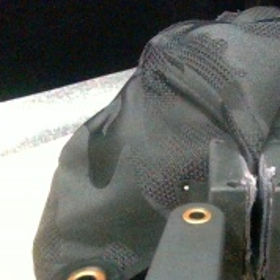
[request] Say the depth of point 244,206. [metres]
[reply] 0.079 metres.
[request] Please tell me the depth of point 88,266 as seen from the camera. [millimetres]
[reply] 64 millimetres.
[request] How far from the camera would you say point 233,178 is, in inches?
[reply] 3.3 inches.
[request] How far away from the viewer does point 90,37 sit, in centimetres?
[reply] 134.6 centimetres.
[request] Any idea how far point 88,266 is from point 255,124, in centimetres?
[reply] 7.1 centimetres.
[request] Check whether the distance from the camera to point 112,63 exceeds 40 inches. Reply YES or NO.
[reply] YES.
